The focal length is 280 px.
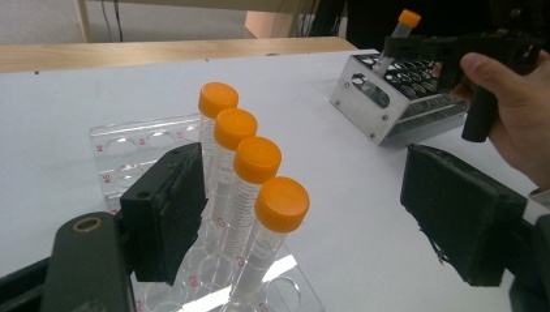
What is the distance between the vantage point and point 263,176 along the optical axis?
124 mm

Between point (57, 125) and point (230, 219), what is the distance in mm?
217

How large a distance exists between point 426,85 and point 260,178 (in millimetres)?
323

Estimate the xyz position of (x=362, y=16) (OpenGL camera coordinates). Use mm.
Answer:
(427, 676, -1367)

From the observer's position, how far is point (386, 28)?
1.257m

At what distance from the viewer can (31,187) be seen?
0.702 feet

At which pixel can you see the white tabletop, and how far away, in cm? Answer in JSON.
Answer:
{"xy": [312, 123], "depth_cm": 36.7}

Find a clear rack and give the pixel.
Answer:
(138,148)

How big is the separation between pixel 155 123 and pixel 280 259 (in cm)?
12.1

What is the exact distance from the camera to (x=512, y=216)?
65mm

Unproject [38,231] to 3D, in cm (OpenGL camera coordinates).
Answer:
(-16.3, -5.2, -19.3)

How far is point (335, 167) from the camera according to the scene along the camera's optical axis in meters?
0.317

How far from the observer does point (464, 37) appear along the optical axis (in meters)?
0.270

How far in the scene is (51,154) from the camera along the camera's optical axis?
23.9 centimetres

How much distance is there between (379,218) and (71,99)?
0.336 meters

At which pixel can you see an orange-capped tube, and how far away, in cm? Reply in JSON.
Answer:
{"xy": [403, 18], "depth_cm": 31.6}

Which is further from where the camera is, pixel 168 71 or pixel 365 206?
pixel 168 71

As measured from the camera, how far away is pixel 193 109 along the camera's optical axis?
329mm

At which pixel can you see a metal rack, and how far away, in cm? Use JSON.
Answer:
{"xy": [362, 109], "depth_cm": 37.0}

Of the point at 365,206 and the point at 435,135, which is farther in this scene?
the point at 435,135

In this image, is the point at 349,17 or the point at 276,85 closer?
the point at 276,85
